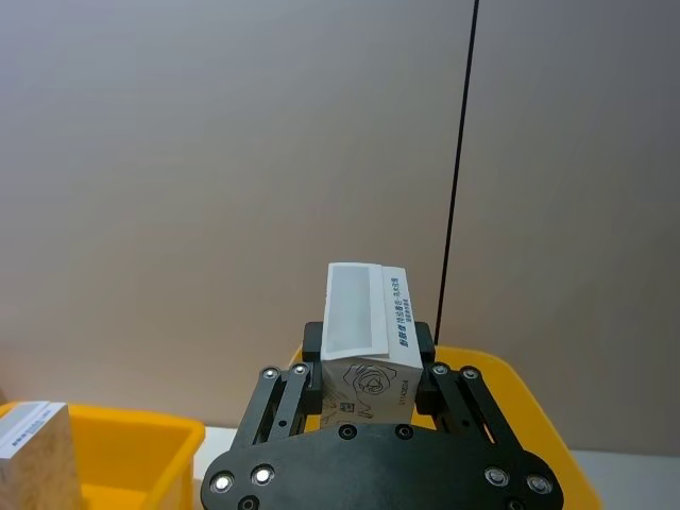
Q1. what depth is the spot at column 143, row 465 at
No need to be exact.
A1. That's 35 centimetres.

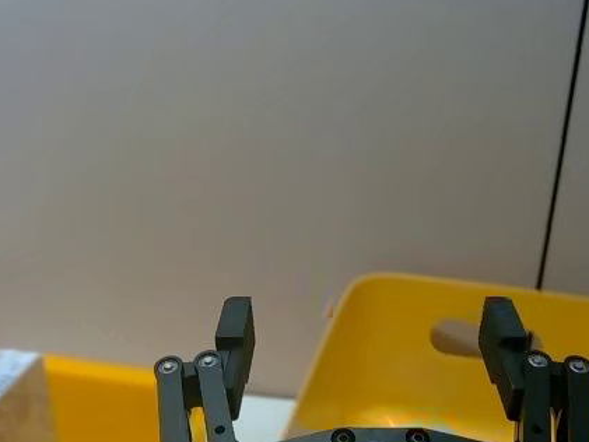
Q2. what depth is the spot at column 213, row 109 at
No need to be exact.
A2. That's 39 centimetres.

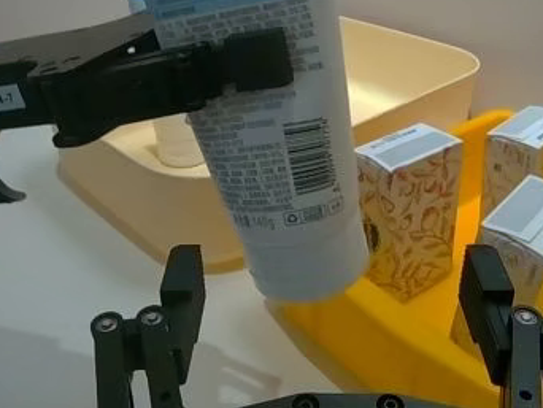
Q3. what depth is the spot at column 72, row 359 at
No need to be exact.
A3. That's 38 centimetres.

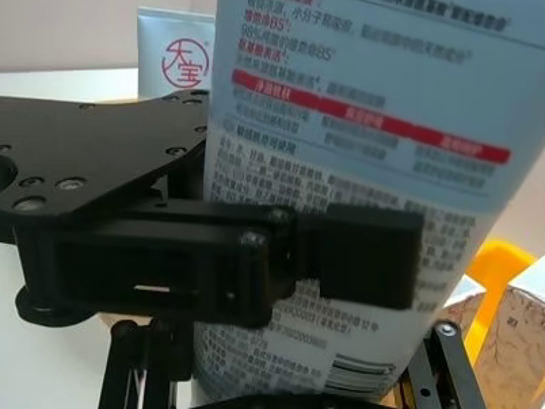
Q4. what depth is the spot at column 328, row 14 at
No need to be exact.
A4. That's 8 centimetres.

